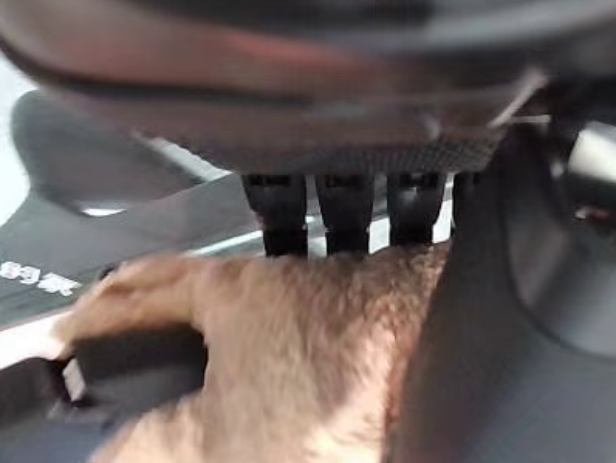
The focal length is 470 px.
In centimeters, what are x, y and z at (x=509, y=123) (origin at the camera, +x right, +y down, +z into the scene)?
(2.7, -1.5, 6.3)

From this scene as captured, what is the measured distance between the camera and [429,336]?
7.7cm

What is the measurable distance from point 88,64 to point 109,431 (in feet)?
0.39

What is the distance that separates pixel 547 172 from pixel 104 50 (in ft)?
0.17

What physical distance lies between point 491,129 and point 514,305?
2.5cm

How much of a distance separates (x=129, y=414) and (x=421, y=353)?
10.1 centimetres

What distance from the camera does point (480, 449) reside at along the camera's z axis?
6.6 cm

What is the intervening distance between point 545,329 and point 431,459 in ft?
0.12

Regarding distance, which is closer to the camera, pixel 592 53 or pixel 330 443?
pixel 592 53

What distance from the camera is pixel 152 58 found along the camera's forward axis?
0.189ft

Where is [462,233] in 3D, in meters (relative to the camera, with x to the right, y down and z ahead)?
(0.023, 0.000, 0.069)

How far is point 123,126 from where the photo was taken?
0.233 ft

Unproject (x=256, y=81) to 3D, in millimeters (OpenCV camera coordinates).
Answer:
(-5, -17, 58)

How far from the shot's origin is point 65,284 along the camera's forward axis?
48.6 cm

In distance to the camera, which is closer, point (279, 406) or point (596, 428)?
point (596, 428)

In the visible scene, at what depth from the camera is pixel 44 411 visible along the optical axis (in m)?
0.13

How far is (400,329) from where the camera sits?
9.6 centimetres

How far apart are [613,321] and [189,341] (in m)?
0.12

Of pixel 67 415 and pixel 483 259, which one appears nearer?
pixel 483 259

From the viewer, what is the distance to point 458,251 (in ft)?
0.23

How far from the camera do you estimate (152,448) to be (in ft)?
0.48
